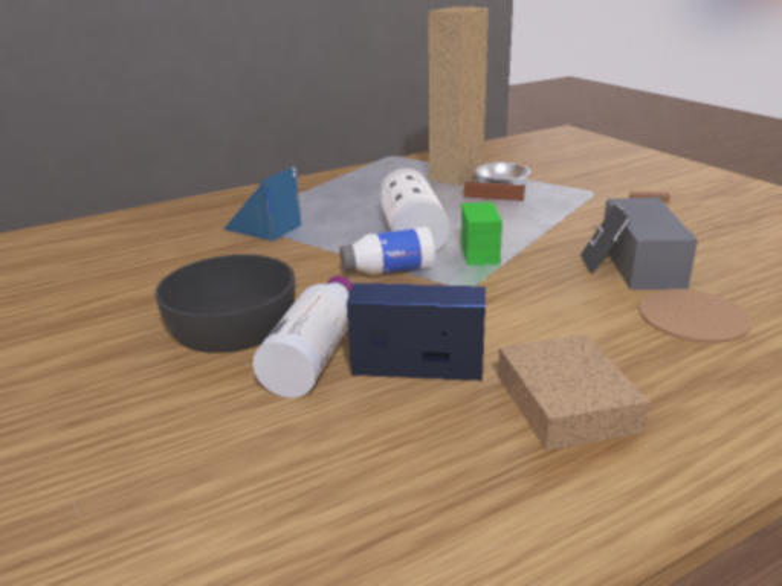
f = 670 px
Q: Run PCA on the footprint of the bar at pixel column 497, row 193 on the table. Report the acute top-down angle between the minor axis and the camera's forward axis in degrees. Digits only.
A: 16
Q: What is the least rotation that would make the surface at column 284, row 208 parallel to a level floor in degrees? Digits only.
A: 90
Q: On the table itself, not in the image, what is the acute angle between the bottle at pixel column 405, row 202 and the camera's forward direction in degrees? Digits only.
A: 7
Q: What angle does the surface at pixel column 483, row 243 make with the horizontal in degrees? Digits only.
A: 90
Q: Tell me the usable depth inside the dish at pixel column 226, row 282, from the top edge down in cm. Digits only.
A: 4
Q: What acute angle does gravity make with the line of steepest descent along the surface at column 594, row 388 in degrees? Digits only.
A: 90
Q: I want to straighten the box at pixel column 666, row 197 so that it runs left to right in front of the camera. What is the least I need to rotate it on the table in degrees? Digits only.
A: 12
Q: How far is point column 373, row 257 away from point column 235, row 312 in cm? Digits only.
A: 19
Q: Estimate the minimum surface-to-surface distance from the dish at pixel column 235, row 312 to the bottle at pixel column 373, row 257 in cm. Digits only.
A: 7
